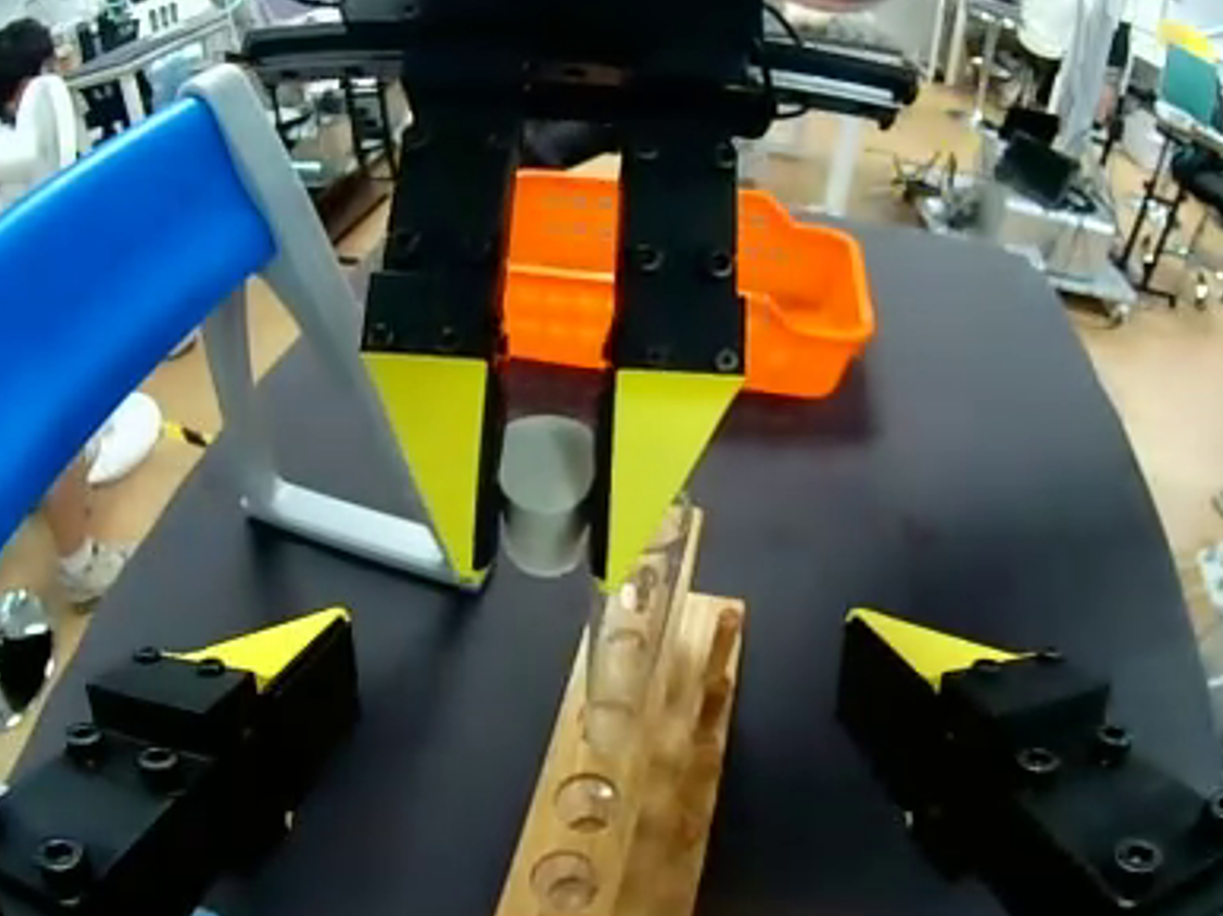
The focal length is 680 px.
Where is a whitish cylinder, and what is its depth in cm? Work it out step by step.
Location: (549, 496)
Endpoints: (546, 416), (546, 575)
Size in pixels = 575 − 416 = 159 px
Actual size ≈ 2.9 cm
Depth = focal length × actual size / size in pixels = 680 × 2.9 / 159 = 12.4 cm
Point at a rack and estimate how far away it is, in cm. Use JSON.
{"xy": [609, 866], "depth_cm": 17.4}
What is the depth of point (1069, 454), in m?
0.411
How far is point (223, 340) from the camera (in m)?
0.285
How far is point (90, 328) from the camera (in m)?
0.156
